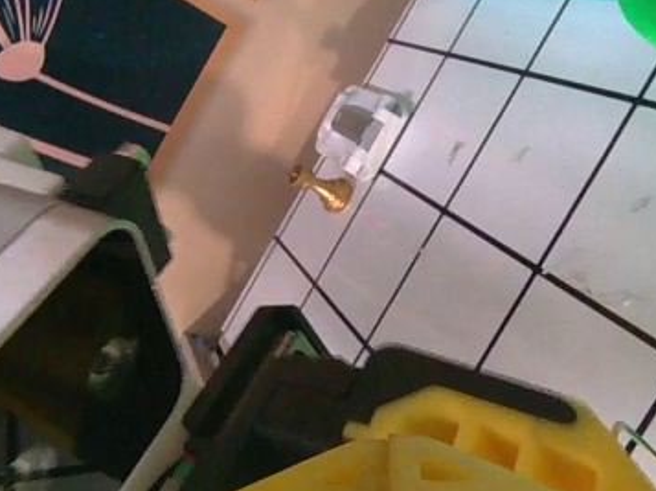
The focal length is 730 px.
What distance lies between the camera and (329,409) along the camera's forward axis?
135 mm

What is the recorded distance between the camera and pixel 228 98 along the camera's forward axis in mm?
674

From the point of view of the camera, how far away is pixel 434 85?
0.527 meters

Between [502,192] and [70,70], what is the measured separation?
397 mm

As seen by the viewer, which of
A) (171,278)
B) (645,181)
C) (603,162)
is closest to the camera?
(645,181)

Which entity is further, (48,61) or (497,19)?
(48,61)

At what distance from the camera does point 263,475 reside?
0.448 feet

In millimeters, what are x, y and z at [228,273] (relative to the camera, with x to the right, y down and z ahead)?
(-98, 27, 735)

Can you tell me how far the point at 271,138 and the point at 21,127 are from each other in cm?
21.9

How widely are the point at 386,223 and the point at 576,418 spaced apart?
1.272ft

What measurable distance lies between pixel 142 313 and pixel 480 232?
0.328m

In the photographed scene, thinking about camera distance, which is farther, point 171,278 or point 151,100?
point 171,278

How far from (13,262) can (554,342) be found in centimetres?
29.5

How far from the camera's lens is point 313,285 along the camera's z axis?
0.560m

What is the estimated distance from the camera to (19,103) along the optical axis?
0.617 metres

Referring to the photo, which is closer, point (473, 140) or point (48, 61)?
point (473, 140)

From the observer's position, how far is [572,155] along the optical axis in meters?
0.381

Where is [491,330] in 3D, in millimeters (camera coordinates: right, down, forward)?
(87, 45, 383)

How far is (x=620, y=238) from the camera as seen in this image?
335 millimetres

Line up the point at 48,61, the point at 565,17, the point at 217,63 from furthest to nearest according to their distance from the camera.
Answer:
the point at 217,63 → the point at 48,61 → the point at 565,17

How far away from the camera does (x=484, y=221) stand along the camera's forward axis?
42.1 centimetres

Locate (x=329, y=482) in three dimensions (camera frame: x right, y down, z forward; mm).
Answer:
(0, 25, 79)

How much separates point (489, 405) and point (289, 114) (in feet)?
1.950
